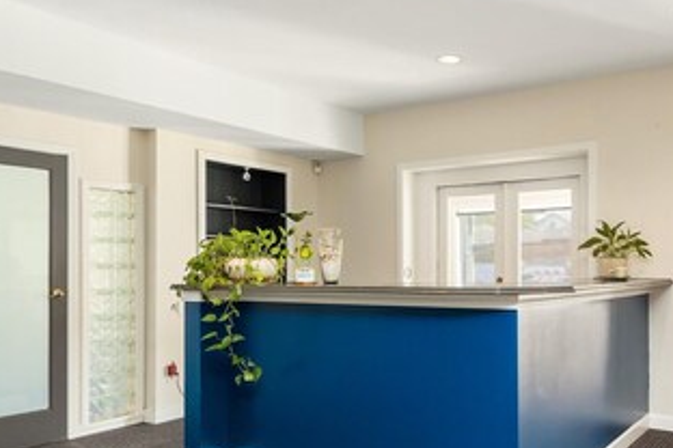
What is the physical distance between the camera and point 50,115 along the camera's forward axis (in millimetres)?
4735

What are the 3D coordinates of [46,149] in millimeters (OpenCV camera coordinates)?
(-1913, -485, 4699)

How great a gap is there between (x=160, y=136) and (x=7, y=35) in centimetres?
150

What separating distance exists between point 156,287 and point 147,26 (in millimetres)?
1948

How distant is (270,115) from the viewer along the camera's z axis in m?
5.10

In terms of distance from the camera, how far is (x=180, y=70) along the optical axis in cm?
453

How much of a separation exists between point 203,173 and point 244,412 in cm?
233

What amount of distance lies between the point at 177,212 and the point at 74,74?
4.84 ft

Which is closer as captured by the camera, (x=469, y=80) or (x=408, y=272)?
(x=469, y=80)

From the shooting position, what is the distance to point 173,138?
5.19 meters

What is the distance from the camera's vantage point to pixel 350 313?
3180 millimetres

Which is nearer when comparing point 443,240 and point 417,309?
point 417,309

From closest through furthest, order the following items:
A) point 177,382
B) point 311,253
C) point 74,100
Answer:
point 311,253 → point 74,100 → point 177,382

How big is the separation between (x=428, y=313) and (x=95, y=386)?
10.1ft

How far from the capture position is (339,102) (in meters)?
5.58

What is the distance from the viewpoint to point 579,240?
4.84 m

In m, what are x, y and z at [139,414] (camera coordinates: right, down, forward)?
(-1.47, 1.48, 5.06)

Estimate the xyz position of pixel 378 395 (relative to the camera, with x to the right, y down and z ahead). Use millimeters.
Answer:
(219, 844, 3042)

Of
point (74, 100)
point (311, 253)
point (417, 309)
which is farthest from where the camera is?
point (74, 100)

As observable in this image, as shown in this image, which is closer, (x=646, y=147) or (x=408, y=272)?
(x=646, y=147)

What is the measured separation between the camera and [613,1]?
3.24 metres

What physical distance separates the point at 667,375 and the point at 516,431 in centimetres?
225

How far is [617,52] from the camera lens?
4014 mm
